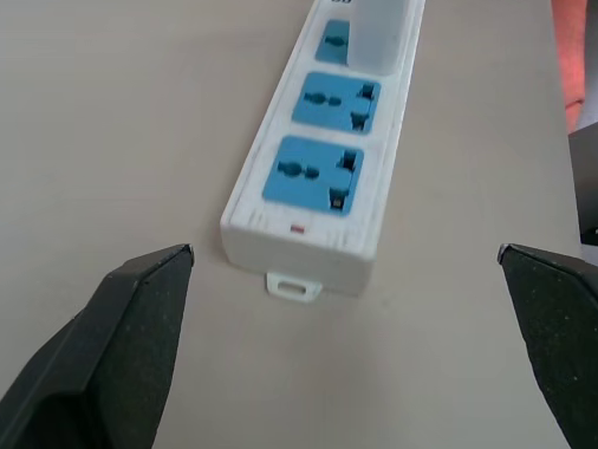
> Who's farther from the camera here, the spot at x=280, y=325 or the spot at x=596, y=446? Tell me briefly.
I think the spot at x=280, y=325.
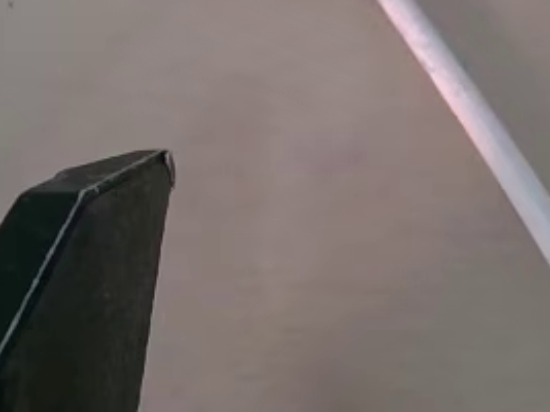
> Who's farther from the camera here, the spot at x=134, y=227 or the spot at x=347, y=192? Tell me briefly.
I think the spot at x=347, y=192.
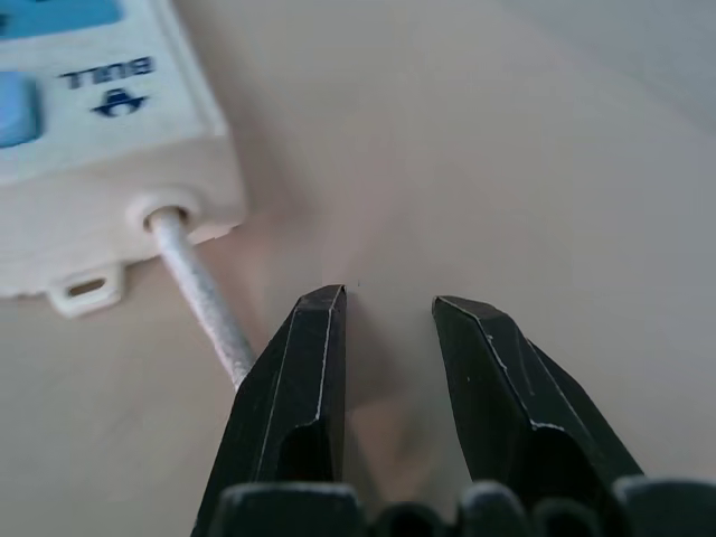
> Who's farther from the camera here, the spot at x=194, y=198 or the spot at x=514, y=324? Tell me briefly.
I think the spot at x=194, y=198.
